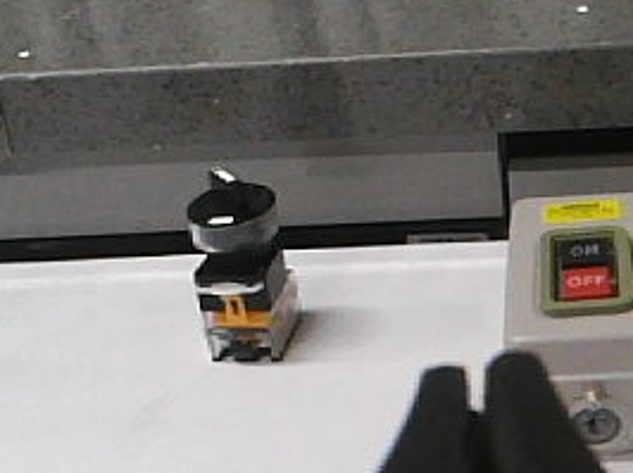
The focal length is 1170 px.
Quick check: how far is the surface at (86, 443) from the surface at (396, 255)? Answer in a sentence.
Going straight from the surface at (86, 443) to the surface at (396, 255) covers 0.160 metres.
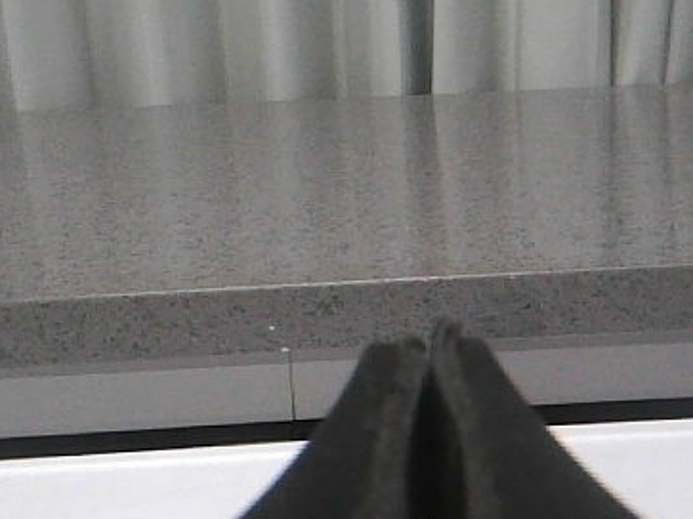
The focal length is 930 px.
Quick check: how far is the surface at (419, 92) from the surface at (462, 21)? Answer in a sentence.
Going straight from the surface at (419, 92) to the surface at (462, 21) covers 0.101 metres.
